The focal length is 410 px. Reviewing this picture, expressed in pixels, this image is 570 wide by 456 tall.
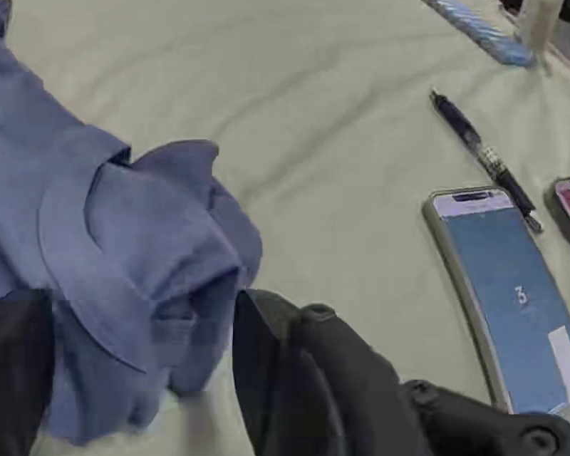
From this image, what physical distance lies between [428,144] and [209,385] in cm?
22.2

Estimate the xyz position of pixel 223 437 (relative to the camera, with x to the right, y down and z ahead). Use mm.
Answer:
(-18, 85, 154)

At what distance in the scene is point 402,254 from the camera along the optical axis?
227 mm

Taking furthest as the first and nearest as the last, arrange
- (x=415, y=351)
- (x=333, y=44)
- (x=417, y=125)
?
(x=333, y=44), (x=417, y=125), (x=415, y=351)

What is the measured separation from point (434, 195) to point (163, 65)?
0.220 m

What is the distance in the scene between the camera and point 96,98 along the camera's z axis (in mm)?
248

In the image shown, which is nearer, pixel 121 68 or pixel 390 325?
pixel 390 325

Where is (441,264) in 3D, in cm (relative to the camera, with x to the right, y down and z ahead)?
(9.0, 2.4, 22.9)

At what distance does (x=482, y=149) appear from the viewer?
0.977 feet

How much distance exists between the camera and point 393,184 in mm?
258

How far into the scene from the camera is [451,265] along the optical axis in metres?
0.227

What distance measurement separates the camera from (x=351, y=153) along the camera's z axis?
0.267m

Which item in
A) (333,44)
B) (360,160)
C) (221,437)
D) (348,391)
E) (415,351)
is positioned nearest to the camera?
(348,391)

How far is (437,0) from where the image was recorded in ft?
1.692

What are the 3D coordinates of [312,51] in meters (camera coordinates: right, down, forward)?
(0.031, -0.153, 0.343)

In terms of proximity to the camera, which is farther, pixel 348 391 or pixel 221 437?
pixel 221 437

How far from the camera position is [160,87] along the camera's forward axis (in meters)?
0.268

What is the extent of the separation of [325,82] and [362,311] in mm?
191

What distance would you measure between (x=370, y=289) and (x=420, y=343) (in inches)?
1.51

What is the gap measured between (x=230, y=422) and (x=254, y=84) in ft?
0.757

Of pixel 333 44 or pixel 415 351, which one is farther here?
pixel 333 44

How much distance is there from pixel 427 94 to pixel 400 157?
0.099m

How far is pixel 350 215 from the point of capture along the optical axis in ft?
0.773
